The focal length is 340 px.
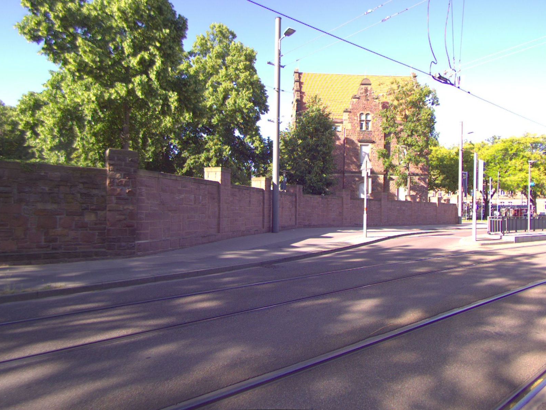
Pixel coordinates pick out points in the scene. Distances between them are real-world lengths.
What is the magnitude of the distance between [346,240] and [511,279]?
7.15 m

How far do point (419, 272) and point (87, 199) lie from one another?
845cm

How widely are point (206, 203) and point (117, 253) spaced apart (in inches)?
158

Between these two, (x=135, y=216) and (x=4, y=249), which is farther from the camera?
(x=135, y=216)

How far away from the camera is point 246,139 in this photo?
3672cm

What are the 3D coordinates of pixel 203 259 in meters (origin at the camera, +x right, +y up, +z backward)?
(-1.78, -1.35, -8.65)

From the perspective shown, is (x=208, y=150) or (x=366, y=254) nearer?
(x=366, y=254)

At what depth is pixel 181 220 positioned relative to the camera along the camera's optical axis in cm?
1100

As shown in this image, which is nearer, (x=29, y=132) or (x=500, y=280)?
(x=500, y=280)

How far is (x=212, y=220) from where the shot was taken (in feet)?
41.6

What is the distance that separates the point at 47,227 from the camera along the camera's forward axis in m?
8.21

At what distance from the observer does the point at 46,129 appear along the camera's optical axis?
1486cm

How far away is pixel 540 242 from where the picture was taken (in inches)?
617

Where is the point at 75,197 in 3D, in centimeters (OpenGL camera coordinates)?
(-491, 17, -844)

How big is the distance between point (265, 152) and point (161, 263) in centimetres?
2772

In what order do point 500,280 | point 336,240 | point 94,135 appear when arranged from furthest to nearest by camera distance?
point 94,135 > point 336,240 > point 500,280

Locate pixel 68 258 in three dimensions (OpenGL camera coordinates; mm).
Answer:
(-5053, -1278, -8375)

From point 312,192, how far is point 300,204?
191 inches

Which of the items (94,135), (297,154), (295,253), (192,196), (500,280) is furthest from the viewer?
(297,154)

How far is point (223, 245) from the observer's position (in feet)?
36.8

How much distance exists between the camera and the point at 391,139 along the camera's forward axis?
44077 mm

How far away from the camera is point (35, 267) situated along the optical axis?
24.1ft

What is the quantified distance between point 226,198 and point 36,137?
935 cm
